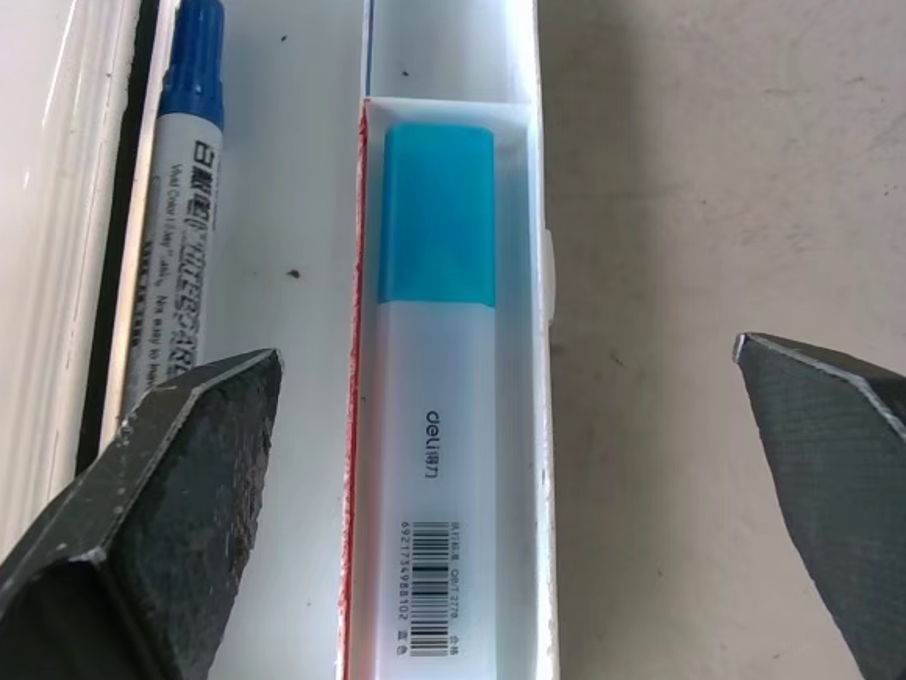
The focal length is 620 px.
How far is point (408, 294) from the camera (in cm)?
12.1
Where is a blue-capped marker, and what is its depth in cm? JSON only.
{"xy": [166, 341], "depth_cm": 11.7}
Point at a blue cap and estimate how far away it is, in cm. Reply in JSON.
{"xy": [436, 244], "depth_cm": 12.4}
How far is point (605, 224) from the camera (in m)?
0.14
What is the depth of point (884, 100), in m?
0.16
